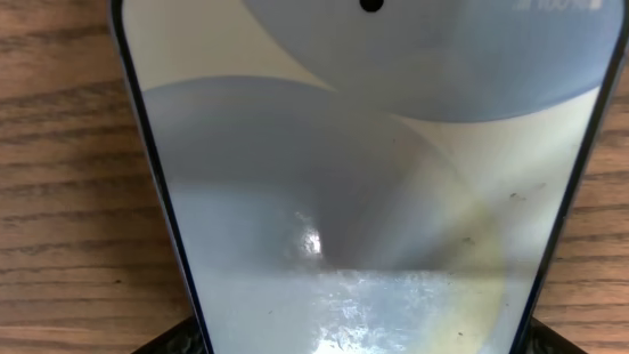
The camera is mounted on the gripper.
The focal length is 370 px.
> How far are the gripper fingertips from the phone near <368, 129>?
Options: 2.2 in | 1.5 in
2.2 in
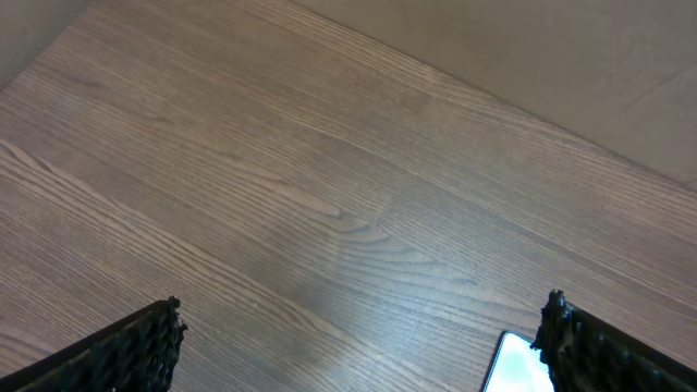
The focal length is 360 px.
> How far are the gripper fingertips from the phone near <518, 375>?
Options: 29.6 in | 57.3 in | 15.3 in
15.3 in
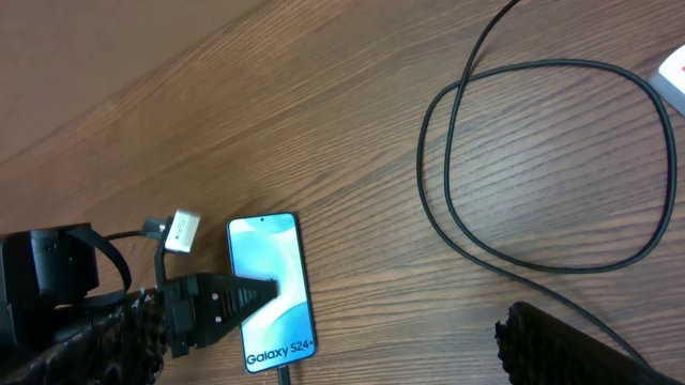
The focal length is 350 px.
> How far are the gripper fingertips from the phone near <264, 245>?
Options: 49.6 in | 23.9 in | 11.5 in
11.5 in
